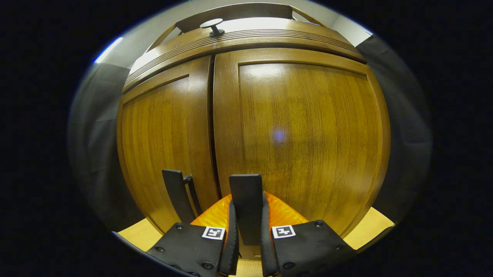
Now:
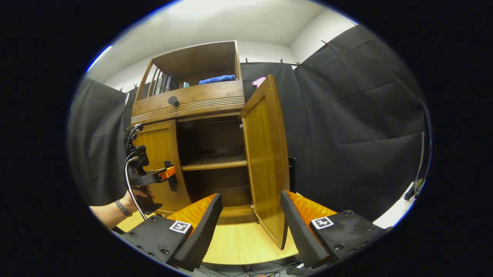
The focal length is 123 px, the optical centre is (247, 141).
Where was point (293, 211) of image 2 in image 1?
on the gripper
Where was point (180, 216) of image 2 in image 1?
on the gripper
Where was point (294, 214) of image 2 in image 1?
on the gripper
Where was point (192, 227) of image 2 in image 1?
on the gripper
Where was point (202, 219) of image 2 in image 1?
on the gripper
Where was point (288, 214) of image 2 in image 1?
on the gripper
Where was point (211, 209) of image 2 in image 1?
on the gripper
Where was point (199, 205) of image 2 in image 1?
on the gripper
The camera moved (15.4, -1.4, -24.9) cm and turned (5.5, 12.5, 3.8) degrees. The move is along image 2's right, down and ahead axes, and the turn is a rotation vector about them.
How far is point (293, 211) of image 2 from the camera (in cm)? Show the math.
Same point in image 1: it moves with the camera, so can't triangulate
Depth by eye: about 9.6 cm
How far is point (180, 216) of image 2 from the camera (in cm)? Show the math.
Same point in image 1: it moves with the camera, so can't triangulate
Depth by eye: about 8.2 cm
